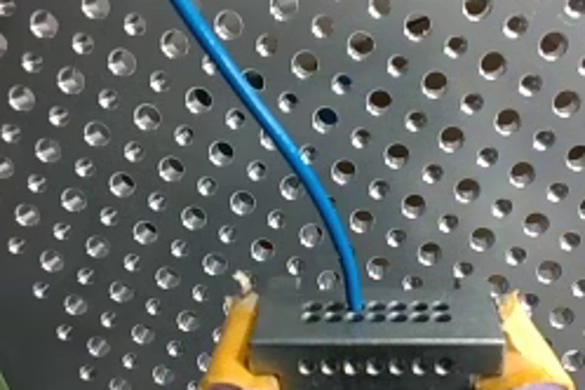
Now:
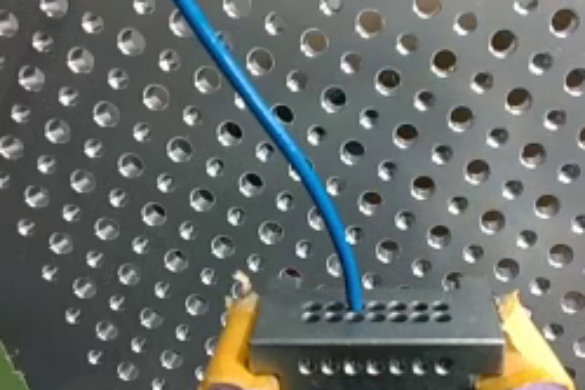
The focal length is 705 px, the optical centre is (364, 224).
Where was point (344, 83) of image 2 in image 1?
[315, 48]
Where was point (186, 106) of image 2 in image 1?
[153, 72]
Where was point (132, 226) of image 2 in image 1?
[100, 197]
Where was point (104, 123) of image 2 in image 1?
[69, 90]
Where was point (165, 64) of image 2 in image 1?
[131, 28]
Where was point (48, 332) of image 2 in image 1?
[16, 308]
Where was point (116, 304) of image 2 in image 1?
[85, 278]
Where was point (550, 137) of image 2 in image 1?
[525, 103]
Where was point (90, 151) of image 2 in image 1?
[55, 119]
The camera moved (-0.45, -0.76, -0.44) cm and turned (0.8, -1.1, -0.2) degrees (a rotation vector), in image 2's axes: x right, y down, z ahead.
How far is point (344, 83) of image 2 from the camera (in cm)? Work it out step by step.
In image 1: (315, 48)
Lens distortion: small
Corrected for the turn = (315, 48) rotated by (-0.8, 1.1, 0.2) degrees = (329, 58)
Parallax in y = 58 − 83 = -25 px
Pixels from centre = 58 − 224 = -166 px
Depth = (focal length × move down − pixels from centre × move ahead) / parallax = (705 × (-0.76) − (-166) × (-0.44)) / (-25) = (-535.8 − 73.04) / (-25) = -608.84 / (-25) = 24.4 cm
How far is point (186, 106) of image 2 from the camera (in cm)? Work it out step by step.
In image 1: (153, 72)
Lens distortion: small
Corrected for the turn = (153, 72) rotated by (-0.8, 1.1, 0.2) degrees = (169, 82)
Parallax in y = 82 − 106 = -24 px
Pixels from centre = 82 − 224 = -142 px
Depth = (focal length × move down − pixels from centre × move ahead) / parallax = (705 × (-0.76) − (-142) × (-0.44)) / (-24) = (-535.8 − 62.48) / (-24) = -598.28 / (-24) = 24.9 cm
